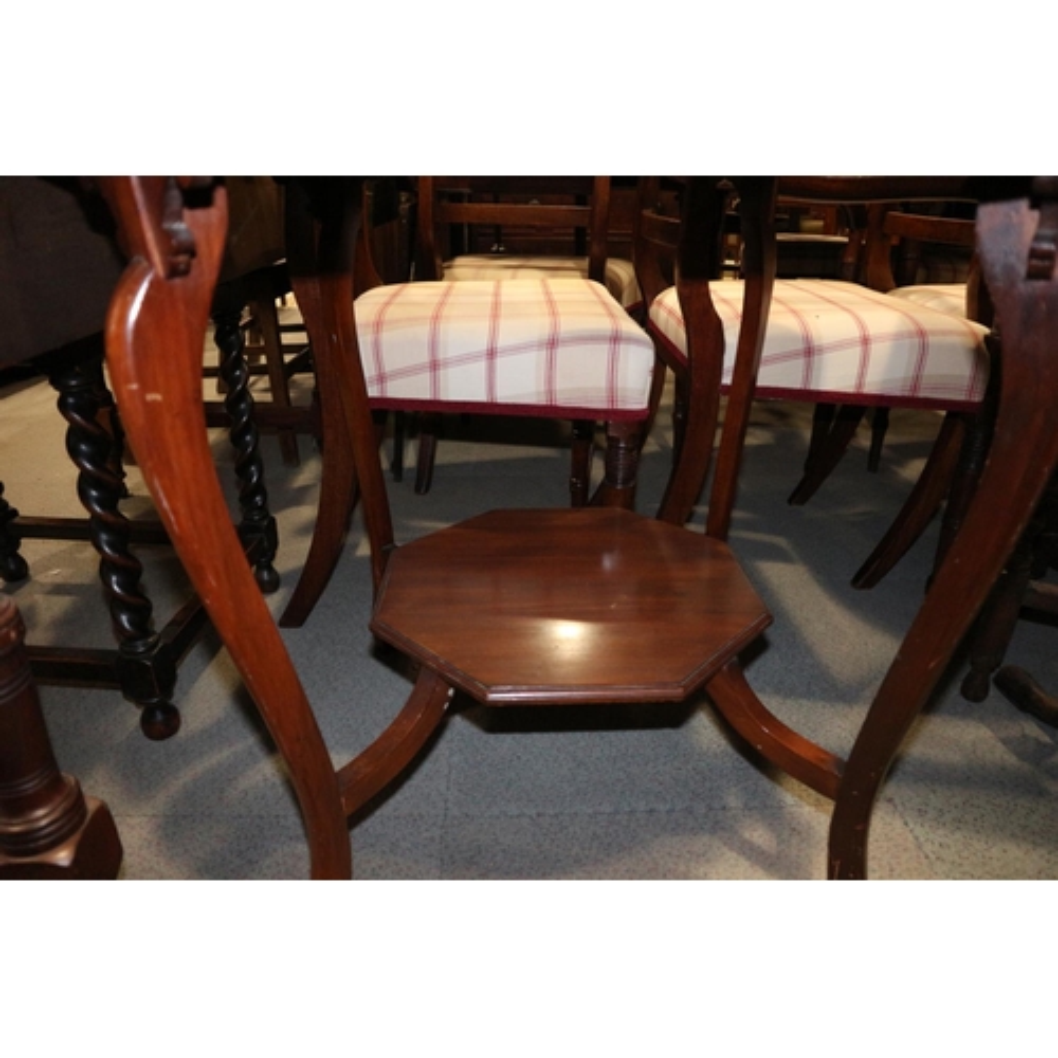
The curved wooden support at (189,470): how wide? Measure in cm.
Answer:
4.3 centimeters
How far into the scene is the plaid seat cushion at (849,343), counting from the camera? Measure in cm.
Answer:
141.3 centimeters
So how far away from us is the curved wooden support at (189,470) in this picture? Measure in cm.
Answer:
76.7 centimeters
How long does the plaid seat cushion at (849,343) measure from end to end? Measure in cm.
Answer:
43.4 centimeters
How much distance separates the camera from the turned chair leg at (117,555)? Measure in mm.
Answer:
1320 millimeters
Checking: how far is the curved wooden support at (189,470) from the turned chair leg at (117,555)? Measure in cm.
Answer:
61.3 centimeters
